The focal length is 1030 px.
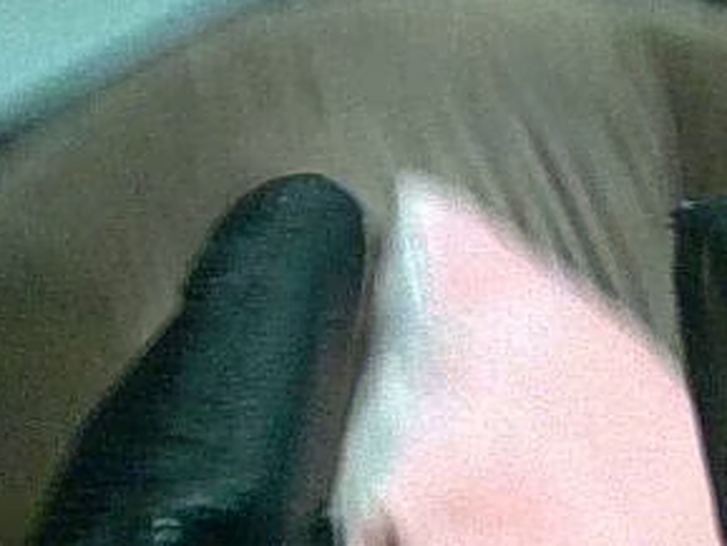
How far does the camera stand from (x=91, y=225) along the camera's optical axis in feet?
1.504

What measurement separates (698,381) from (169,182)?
0.412 meters

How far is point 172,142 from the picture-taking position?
1.656 ft

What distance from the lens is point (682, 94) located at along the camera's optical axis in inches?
29.32

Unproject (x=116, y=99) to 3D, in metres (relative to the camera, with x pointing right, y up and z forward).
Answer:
(-0.126, 0.089, 0.528)

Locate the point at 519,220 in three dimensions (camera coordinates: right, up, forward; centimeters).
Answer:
(9.7, 3.3, 64.0)

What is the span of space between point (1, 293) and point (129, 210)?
67 mm

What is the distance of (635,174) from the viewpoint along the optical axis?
720 millimetres

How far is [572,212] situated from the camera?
26.63 inches

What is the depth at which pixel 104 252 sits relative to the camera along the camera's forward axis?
17.67 inches

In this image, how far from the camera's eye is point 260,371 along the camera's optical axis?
0.071 m

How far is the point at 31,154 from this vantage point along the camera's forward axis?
1.635 ft

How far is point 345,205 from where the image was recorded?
0.105 metres

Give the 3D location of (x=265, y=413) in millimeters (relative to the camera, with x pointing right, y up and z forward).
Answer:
(-6, -9, 70)
